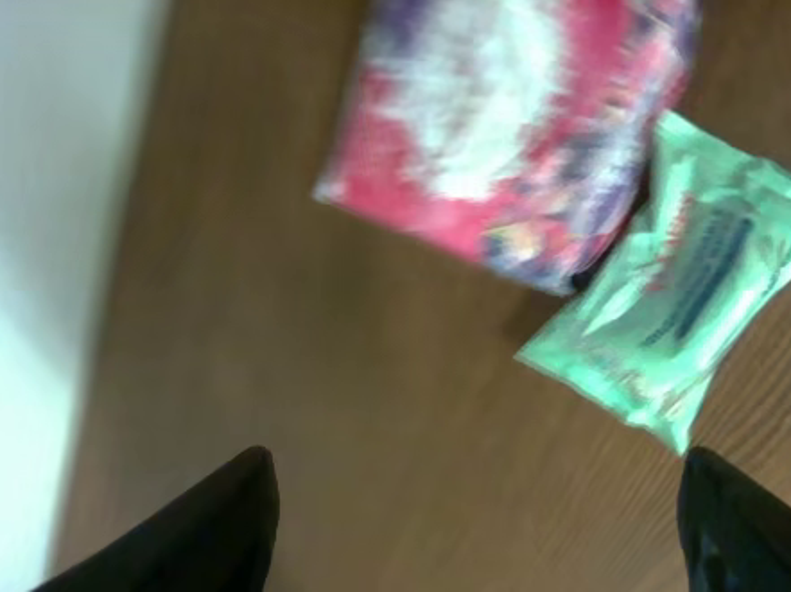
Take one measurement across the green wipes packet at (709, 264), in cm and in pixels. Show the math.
Physical size ~ 12.0 cm
Edges: (618, 415), (771, 162)
Size in the image = sqrt((771 - 618)**2 + (415 - 162)**2) = 296 px
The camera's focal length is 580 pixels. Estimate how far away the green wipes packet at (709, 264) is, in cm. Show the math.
Depth = focal length * physical size / size in the image = 580 * 12.0 / 296 = 23.5 cm
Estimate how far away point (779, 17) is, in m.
0.233
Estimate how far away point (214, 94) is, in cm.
36.3
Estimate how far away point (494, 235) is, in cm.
23.2
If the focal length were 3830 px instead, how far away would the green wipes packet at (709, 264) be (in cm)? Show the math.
Depth = focal length * physical size / size in the image = 3830 * 12.0 / 296 = 155.3 cm
